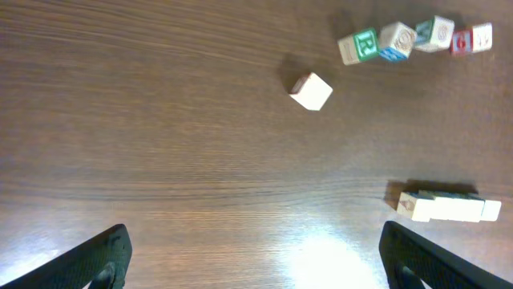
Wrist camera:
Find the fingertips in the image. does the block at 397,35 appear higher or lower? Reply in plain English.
In the image, the block at 397,35 appears higher than the fingertips.
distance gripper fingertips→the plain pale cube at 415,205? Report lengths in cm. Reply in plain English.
Approximately 33.4 cm.
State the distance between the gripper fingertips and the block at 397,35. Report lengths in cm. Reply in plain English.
Distance is 31.0 cm.
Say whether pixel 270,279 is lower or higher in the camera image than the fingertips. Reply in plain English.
Pixel 270,279 is lower in the camera image.
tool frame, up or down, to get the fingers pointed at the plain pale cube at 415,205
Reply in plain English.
Go down.
